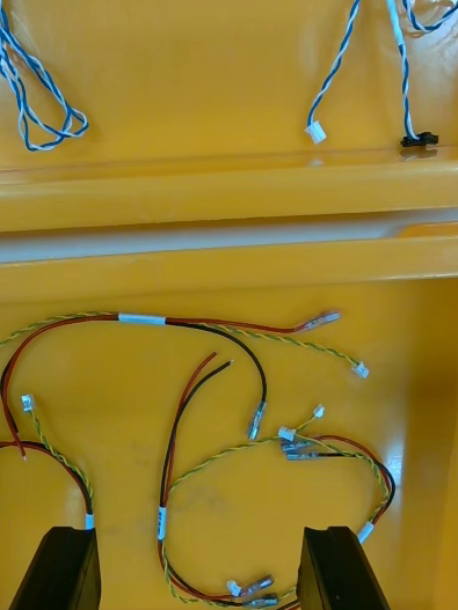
Q1. Tell which is farther away: the spot at pixel x=373, y=191 or the spot at pixel x=202, y=588. Reply in plain English.
A1. The more distant is the spot at pixel x=202, y=588.

Q2. Which is farther away in this picture, the spot at pixel x=324, y=512 or the spot at pixel x=433, y=36? Reply in plain English.
A2. The spot at pixel x=324, y=512.

Q3. Range to the spot at pixel x=421, y=414? Reply in plain English.
A3. Close to 9.8in.

Q4. Of the spot at pixel x=244, y=578 and the spot at pixel x=88, y=375, which sits deeper in the scene? Reply in plain English.
A4. It's the spot at pixel x=244, y=578.

Q5. Next, the distance between the spot at pixel x=421, y=414 and the spot at pixel x=324, y=512. Reply in plain English.
A5. Estimated: 3.1in.

Q6. how far apart the spot at pixel x=244, y=578 and the spot at pixel x=373, y=191
Reply in plain English.
A6. approx 9.7in

